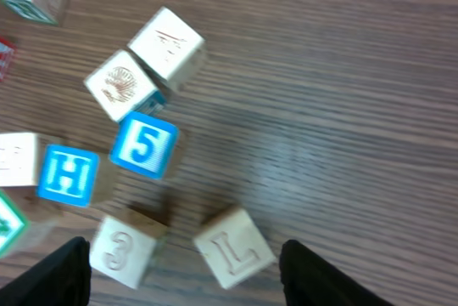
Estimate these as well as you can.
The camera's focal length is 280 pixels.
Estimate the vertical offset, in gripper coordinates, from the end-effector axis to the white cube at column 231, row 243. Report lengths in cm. down: 2.6 cm
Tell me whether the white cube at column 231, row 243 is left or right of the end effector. right
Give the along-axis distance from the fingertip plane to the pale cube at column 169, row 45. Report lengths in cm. 8.9 cm
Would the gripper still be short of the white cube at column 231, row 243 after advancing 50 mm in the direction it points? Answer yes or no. no
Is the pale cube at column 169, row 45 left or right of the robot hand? left
